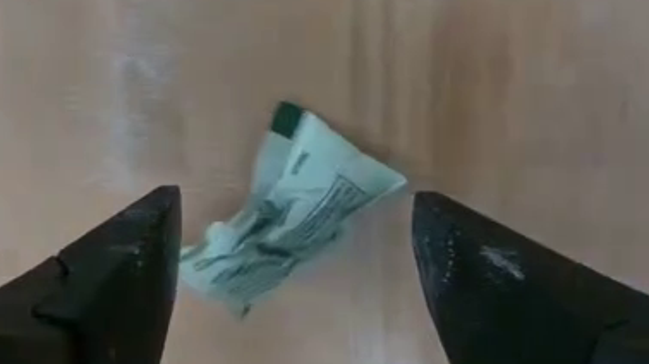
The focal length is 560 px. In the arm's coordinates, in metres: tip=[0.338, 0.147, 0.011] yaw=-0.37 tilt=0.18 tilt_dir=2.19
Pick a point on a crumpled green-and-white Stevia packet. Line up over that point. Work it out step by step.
Crumpled green-and-white Stevia packet: pixel (289, 218)
Going straight down, the gripper lands at: (310, 195)
Offset right in the picture ≈ -0.005 m
Offset up in the picture ≈ -0.006 m
Picture right, in the arm's axes = (cos(yaw), sin(yaw)) = (cos(-0.37), sin(-0.37)) = (0.932, -0.362)
Picture up, in the arm's axes = (-sin(yaw), cos(yaw)) = (0.362, 0.932)
Move = offset right * picture right + offset up * picture up = -0.005 * (0.932, -0.362) + (-0.006) * (0.362, 0.932) = (-0.007, -0.004) m
Goal = tip + move = (0.338, 0.147) + (-0.007, -0.004) = (0.331, 0.143) m
Distance to move = sqrt((-0.007)^2 + (-0.004)^2) = 0.008 m
Already lined up (within 0.02 m)? 0.008 < 0.02, so yes
